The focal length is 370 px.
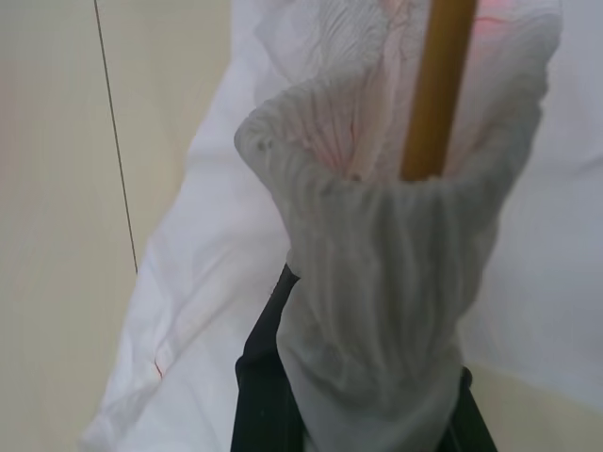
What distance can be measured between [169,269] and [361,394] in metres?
0.156

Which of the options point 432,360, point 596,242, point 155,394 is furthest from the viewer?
point 155,394

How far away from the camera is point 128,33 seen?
251 mm

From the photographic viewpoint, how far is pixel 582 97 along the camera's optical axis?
4.87 inches

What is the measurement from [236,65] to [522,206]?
0.447ft

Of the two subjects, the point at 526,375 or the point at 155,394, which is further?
the point at 155,394

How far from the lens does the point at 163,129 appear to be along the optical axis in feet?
0.755

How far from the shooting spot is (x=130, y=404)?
0.681 feet

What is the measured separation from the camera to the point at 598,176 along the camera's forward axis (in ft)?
0.401

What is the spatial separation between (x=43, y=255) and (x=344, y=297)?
1.026ft

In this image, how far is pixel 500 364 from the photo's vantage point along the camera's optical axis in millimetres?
135

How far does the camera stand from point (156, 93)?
23.5 cm

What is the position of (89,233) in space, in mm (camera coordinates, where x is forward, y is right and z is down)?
(270, -153, 4)

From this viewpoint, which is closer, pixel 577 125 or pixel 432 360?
pixel 432 360

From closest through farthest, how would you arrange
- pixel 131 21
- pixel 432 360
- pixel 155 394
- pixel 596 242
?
pixel 432 360 → pixel 596 242 → pixel 155 394 → pixel 131 21

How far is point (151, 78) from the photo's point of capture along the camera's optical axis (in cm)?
23.9

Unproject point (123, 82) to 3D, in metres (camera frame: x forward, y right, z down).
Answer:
(0.253, -0.121, -0.100)

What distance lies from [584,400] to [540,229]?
60 mm

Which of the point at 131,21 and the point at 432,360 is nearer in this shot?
the point at 432,360

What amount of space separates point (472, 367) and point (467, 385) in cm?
8.2

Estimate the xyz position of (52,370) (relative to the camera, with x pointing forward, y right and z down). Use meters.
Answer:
(0.291, -0.195, 0.113)

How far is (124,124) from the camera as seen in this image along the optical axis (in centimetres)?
25.2
